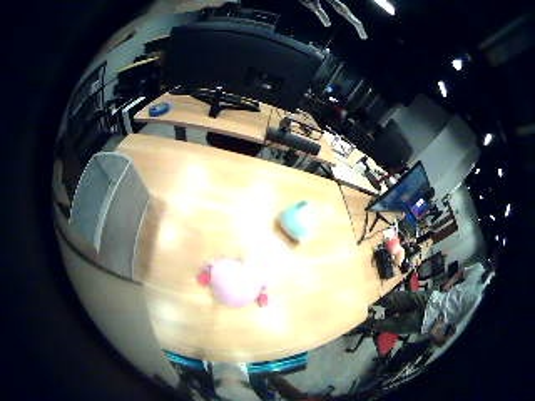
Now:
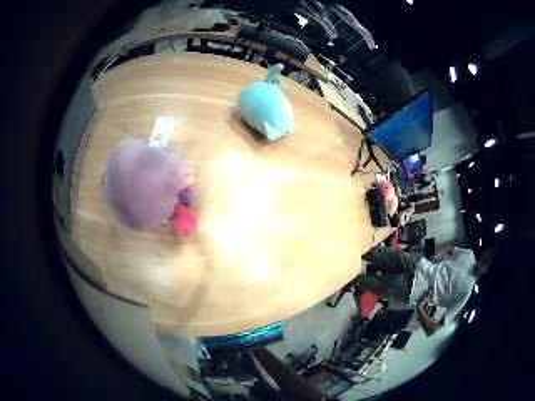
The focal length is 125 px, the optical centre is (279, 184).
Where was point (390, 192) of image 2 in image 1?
[396, 247]
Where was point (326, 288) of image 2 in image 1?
[341, 328]
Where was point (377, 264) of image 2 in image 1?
[392, 308]
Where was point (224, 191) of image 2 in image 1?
[276, 278]
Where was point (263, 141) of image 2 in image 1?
[297, 243]
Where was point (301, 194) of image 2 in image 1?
[321, 273]
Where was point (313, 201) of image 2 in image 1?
[329, 276]
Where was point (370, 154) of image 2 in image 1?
[376, 215]
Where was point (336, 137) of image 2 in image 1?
[346, 218]
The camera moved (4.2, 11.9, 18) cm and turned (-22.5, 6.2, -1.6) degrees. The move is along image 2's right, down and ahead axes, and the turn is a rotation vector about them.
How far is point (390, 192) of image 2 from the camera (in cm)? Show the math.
Same point in image 1: (396, 247)
Lens distortion: too large to triangulate
Depth by eye: about 55.4 cm
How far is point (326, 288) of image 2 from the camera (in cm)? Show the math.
Same point in image 1: (341, 328)
Lens distortion: too large to triangulate
Depth by eye: about 25.2 cm
